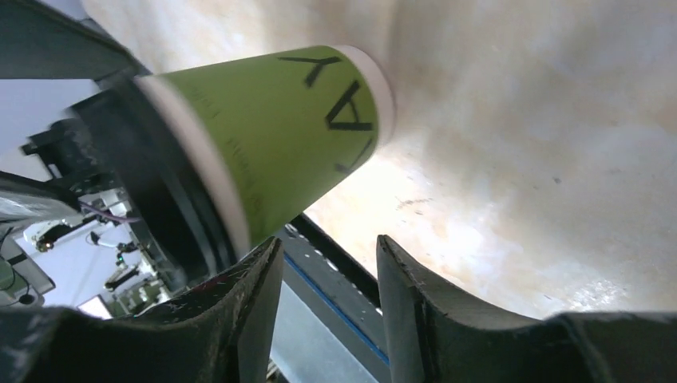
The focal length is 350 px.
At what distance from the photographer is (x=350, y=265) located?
297 mm

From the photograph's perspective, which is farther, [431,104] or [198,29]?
[198,29]

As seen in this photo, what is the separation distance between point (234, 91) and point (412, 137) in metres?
0.09

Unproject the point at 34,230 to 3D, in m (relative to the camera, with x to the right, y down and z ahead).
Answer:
(-1.053, 0.126, 1.180)

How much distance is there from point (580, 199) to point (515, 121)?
0.04 meters

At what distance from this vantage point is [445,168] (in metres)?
0.17

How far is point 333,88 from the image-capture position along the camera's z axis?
0.475 feet

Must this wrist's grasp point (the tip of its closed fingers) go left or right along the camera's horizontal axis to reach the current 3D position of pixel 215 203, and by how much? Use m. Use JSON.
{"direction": "left", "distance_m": 0.034}

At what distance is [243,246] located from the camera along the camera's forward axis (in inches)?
4.73

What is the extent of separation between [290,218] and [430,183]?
0.260 ft

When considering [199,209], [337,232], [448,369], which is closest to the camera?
[448,369]

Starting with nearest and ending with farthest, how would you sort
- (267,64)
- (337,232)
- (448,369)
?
(448,369), (267,64), (337,232)

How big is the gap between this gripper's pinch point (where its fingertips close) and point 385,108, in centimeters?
6.9

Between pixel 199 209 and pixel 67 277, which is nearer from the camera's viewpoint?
pixel 199 209

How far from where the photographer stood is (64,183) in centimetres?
37.7

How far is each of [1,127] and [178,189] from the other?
74.2 cm

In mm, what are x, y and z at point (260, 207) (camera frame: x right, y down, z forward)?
(-27, 5, 120)

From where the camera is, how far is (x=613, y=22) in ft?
0.32

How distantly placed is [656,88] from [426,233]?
4.86 inches

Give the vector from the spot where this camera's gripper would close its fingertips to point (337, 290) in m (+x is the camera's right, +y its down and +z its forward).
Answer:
(0.002, 0.073, 0.187)

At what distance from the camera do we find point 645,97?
101mm

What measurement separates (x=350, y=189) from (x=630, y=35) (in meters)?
0.17

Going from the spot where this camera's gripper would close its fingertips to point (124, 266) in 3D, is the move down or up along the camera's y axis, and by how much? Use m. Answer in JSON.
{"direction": "down", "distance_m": 0.564}

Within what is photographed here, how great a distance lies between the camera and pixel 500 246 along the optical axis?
166mm

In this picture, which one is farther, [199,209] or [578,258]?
[578,258]

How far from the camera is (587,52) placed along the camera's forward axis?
0.345ft

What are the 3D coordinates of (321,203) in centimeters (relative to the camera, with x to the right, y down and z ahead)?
(-1.4, 0.7, 27.9)
